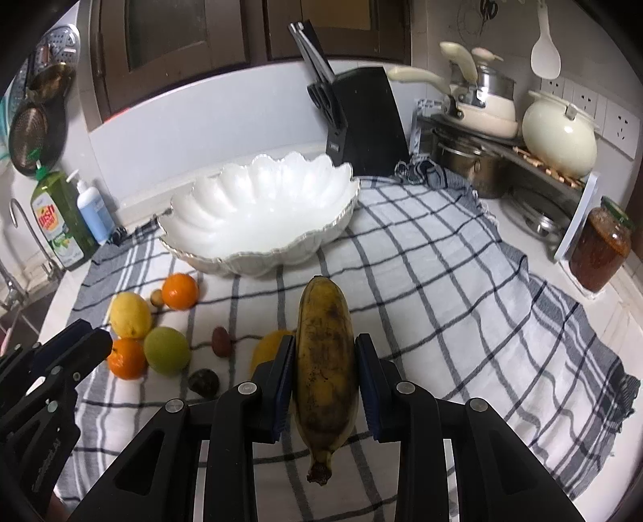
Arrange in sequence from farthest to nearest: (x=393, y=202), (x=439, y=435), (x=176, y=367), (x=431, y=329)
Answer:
(x=393, y=202)
(x=431, y=329)
(x=176, y=367)
(x=439, y=435)

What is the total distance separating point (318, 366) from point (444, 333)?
0.576 ft

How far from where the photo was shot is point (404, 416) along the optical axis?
6.5 centimetres

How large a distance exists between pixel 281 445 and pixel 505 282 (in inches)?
12.00

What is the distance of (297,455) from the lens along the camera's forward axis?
6.11 inches

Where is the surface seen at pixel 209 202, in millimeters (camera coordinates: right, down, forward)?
(-198, -127, 378)

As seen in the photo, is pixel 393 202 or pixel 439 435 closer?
pixel 439 435

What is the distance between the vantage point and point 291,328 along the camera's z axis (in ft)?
0.787

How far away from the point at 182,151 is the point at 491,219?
603 mm

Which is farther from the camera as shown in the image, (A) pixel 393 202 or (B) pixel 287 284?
(A) pixel 393 202

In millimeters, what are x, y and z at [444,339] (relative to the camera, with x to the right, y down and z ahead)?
(117, 63, 218)

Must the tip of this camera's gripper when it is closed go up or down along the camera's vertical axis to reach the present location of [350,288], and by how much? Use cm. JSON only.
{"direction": "up", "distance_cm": 2.3}

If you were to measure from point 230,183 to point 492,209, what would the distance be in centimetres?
49.8

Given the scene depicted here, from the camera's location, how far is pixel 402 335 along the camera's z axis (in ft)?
0.743

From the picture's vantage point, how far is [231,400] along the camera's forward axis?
0.067 m

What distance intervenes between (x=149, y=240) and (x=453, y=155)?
0.596 metres

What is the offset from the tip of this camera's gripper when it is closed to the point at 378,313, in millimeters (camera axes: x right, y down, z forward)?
(54, 2, 117)

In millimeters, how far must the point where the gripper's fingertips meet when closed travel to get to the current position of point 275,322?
128

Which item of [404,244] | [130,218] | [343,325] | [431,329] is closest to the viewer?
[343,325]

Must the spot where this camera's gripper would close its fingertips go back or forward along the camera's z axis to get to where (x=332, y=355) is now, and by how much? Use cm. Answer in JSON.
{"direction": "back", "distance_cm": 2.8}

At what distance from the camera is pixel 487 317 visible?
0.748 ft

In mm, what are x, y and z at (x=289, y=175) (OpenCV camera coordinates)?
(-61, -176, 406)

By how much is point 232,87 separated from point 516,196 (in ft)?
1.858

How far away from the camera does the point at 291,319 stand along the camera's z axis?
0.248 m

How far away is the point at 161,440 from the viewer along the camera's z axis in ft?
0.160

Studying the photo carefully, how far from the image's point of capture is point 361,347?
10.3 centimetres

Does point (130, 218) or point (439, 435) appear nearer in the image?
point (439, 435)
